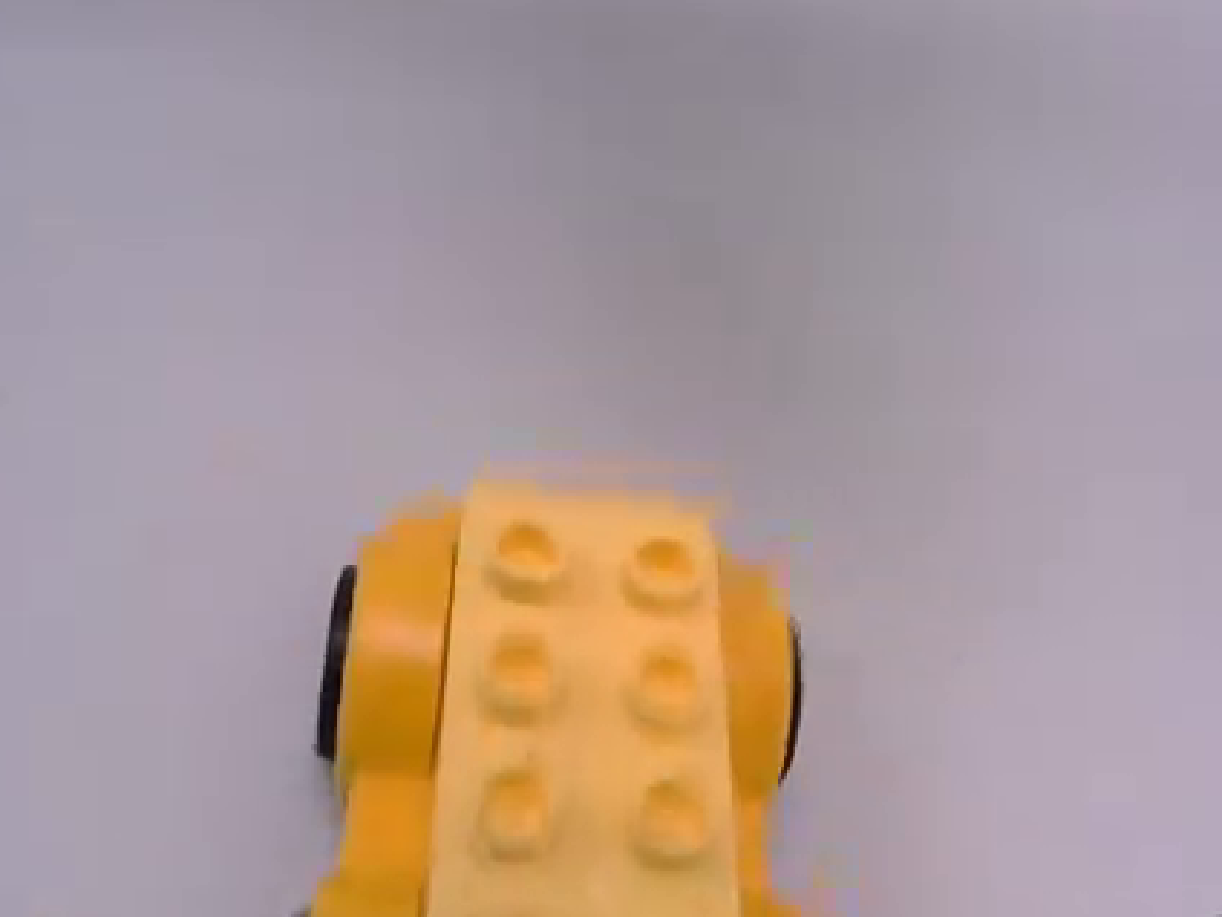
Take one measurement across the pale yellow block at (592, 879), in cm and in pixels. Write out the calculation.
True span ≈ 3.1 cm
Edge pixels: (432, 869), (737, 889)
Span in pixels = √((737 − 432)² + (889 − 869)²) = 306 px
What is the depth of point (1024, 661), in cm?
19.1
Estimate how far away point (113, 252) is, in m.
0.208
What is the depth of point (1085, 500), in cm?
21.7
